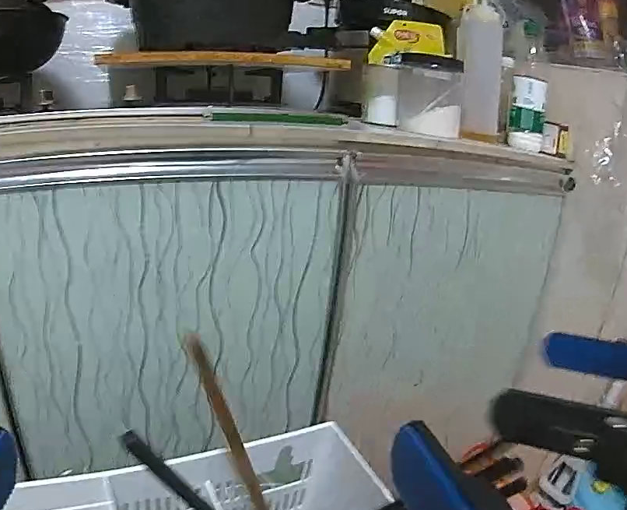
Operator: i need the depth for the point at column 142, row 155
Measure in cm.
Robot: 49.7 cm.
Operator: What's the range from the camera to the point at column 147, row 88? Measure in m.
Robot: 0.799 m.
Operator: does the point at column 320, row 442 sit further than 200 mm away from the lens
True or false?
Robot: True.
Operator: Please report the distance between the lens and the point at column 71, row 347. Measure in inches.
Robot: 21.1 in.
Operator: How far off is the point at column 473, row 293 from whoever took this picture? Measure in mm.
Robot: 731 mm.
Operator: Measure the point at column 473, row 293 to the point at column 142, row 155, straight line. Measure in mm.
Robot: 526 mm.
